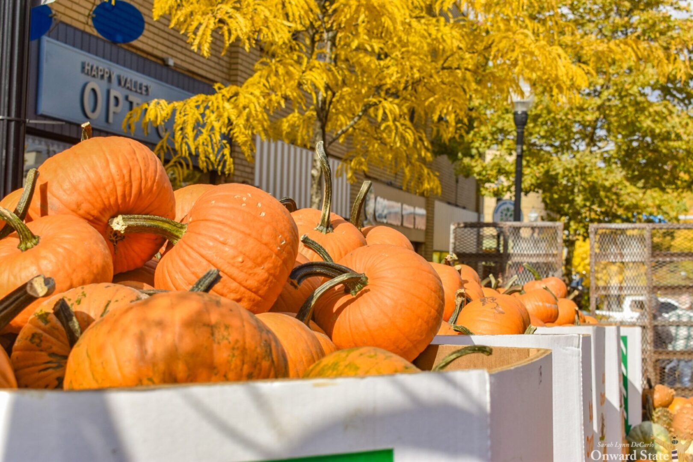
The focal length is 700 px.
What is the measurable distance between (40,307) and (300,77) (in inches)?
193

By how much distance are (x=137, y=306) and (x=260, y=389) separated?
1.33ft

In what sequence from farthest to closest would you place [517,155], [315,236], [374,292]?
[517,155] → [315,236] → [374,292]

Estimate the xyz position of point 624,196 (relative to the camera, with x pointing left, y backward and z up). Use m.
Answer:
(-5.71, -14.38, 0.70)

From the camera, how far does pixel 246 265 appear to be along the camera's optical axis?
1.95 meters

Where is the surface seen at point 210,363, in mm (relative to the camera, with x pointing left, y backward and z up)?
(232, -1191, -226)

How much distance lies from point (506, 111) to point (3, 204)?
14675 mm

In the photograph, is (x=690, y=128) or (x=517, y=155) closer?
(x=517, y=155)

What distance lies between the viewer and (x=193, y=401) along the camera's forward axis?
3.03 feet

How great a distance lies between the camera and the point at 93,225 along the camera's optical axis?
2123mm

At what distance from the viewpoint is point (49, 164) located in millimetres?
2160

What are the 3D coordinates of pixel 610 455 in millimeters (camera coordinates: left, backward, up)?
(-1132, -3000, -962)

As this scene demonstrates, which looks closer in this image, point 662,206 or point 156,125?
point 156,125

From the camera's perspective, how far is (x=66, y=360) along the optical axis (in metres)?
1.49

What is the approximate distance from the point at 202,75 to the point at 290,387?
916 centimetres

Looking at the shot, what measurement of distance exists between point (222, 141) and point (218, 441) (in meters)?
5.55

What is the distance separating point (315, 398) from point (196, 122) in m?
7.07

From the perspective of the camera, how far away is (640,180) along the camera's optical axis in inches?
595

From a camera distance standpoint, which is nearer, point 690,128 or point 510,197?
point 690,128

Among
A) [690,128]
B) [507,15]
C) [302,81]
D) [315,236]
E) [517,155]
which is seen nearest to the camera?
[315,236]

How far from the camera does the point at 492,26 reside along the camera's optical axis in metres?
7.44

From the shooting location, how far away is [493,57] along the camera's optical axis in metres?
7.48

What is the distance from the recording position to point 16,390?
91 centimetres
